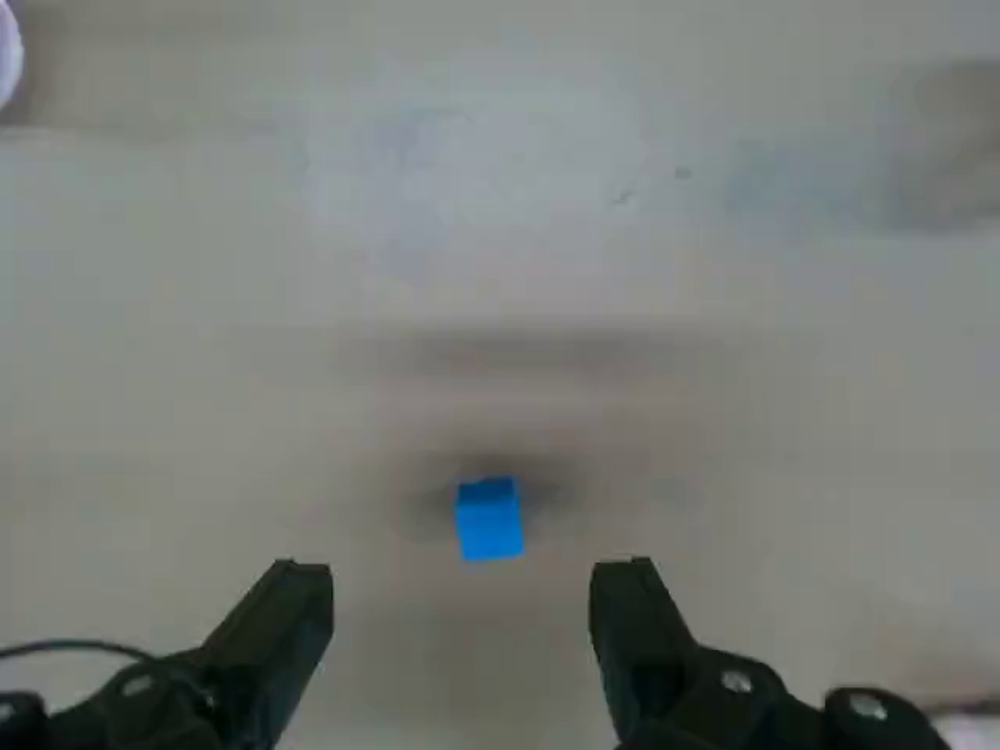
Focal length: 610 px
Please work out how wide the blue magnetic block is. Answer in cm. Round it.
4 cm.
